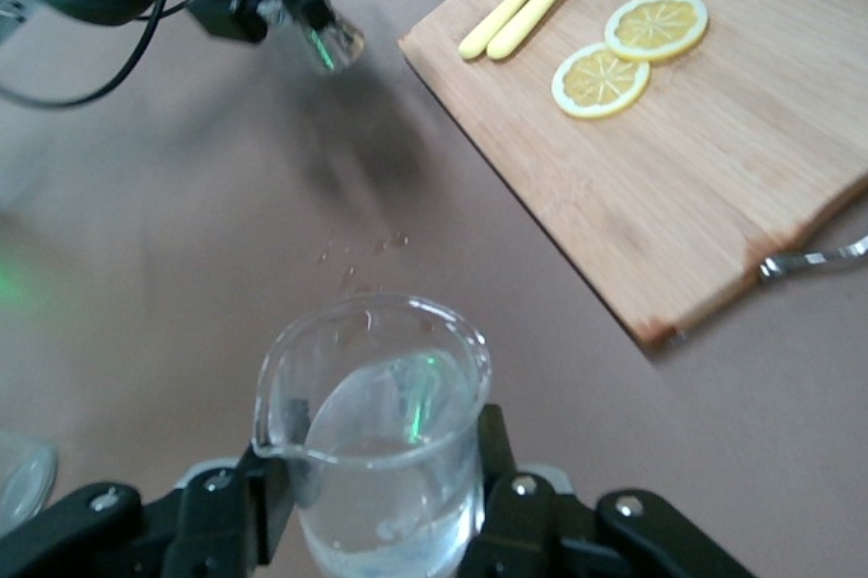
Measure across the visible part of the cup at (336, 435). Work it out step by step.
Actual span ≈ 5.3 cm
Endpoints: (255, 431), (476, 444)
Span in pixels = sqrt((476 - 255)^2 + (444 - 431)^2) = 221 px
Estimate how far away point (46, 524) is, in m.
0.102
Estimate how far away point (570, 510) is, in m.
0.114
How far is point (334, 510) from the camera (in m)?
0.135
